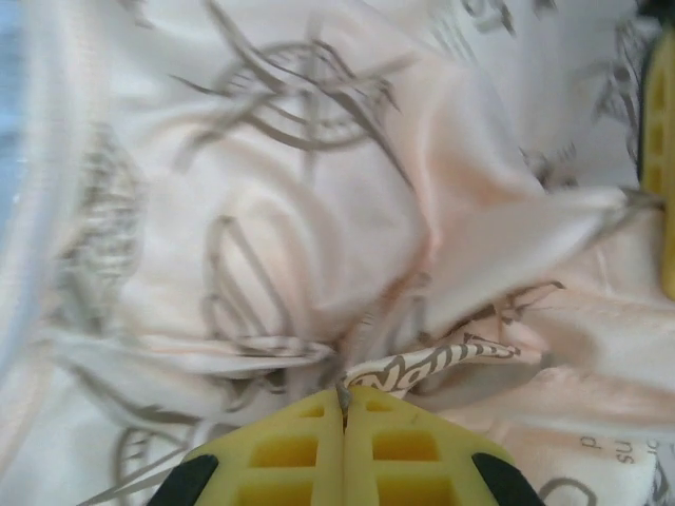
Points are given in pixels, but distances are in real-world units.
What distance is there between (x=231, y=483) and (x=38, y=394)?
0.383ft

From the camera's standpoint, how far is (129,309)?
0.118 m

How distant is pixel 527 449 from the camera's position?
0.348ft

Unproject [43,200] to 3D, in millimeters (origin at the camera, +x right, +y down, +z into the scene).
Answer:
(-102, -18, 140)

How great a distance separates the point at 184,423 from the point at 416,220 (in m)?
0.110

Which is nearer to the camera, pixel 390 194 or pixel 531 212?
pixel 531 212

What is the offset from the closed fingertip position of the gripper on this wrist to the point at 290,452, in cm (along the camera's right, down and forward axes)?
(-1.0, 0.0, -2.1)

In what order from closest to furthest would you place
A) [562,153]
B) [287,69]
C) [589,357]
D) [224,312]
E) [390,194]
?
[589,357], [224,312], [390,194], [287,69], [562,153]

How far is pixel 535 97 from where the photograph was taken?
22.8cm

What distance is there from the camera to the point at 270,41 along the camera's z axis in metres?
0.176

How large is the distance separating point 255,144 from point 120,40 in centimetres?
7.4

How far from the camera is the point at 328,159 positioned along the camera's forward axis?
0.143 m

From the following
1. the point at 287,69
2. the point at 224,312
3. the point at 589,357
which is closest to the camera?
the point at 589,357

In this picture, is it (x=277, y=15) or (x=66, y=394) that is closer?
(x=66, y=394)

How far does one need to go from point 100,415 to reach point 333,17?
18.8cm

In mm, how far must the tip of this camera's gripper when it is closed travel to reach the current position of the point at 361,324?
52

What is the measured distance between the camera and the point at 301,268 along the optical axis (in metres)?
0.141

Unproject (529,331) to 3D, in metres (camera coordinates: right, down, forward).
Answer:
(0.053, 0.021, 0.113)

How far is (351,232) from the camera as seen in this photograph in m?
0.145

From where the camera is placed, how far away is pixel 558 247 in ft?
0.358

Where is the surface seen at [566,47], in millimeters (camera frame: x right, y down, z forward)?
(135, -122, 242)

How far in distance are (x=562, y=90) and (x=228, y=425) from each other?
247 millimetres

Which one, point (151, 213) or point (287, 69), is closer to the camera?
point (151, 213)

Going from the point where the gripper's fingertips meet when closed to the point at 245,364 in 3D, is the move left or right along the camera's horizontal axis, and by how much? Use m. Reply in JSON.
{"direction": "left", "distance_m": 0.031}

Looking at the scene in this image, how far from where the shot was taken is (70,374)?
139mm

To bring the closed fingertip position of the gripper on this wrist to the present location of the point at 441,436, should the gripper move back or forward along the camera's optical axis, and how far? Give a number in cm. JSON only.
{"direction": "back", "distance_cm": 2.5}

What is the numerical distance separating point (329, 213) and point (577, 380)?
8.9 cm
